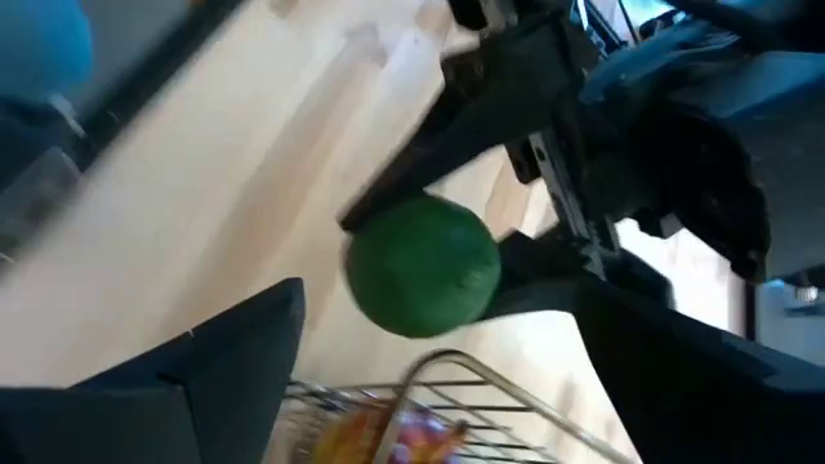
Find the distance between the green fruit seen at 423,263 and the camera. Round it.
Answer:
5 in
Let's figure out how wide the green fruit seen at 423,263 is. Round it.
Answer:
2 in
